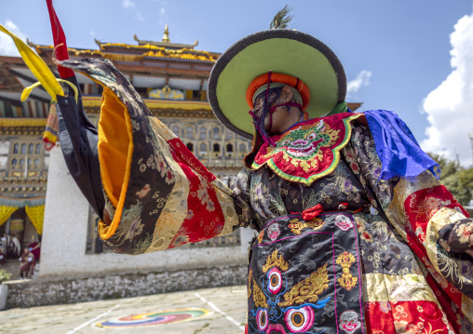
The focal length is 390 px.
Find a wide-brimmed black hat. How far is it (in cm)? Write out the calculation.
Position in the image: (275, 60)
Edges: (209, 86), (340, 62)
Span in the image = √((340 − 209)² + (86 − 62)²) = 133 px
Real span ≈ 51.7 cm
Distance = focal length × real span ÷ span in the image = 390 × 51.7 ÷ 133 = 151.6 cm
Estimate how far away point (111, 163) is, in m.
1.025
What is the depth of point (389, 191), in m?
1.102
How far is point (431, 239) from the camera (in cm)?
100.9
